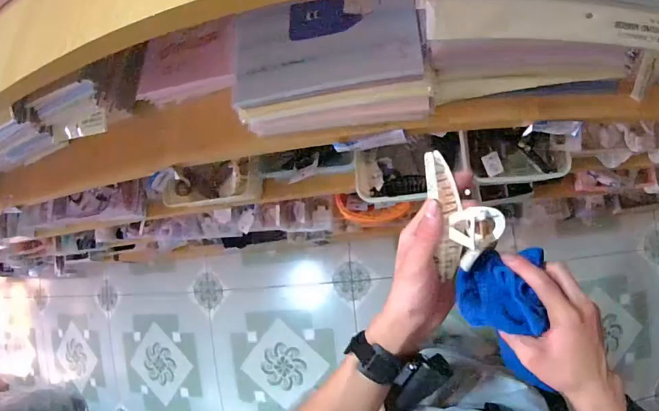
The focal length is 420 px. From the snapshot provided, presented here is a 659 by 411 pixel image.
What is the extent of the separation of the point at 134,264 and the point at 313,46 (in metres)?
1.411

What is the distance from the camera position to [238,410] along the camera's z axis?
1429 millimetres

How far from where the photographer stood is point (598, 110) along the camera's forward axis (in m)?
0.426

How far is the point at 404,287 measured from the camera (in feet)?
1.208

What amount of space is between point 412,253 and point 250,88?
0.251 metres

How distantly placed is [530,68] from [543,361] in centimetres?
30.4

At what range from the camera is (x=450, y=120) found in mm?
464

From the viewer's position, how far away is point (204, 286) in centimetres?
153.2

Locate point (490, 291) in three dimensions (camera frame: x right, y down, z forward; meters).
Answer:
(0.137, 0.074, 0.338)

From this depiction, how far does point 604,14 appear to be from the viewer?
254 millimetres

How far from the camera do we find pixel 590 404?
0.293m

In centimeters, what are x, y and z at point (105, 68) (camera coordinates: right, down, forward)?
(-30.4, -17.6, 47.4)

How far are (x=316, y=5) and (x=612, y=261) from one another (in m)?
1.388

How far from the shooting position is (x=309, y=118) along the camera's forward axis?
472mm

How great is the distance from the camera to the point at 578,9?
0.258 metres

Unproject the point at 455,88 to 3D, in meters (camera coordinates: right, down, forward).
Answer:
(0.131, -0.128, 0.426)
